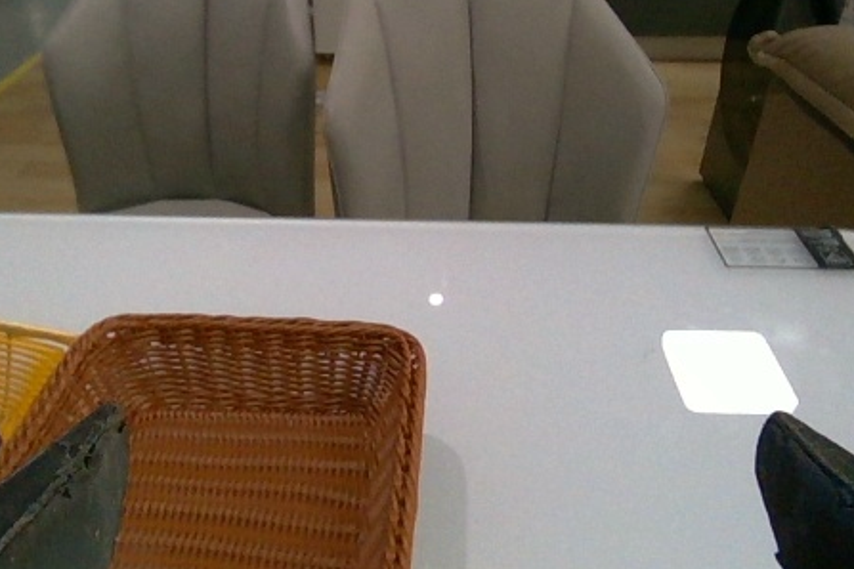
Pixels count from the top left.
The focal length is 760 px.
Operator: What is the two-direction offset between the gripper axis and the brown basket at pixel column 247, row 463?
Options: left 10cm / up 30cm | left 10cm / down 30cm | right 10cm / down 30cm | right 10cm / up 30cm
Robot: left 10cm / down 30cm
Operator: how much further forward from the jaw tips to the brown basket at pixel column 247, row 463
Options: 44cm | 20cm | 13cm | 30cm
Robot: 30cm
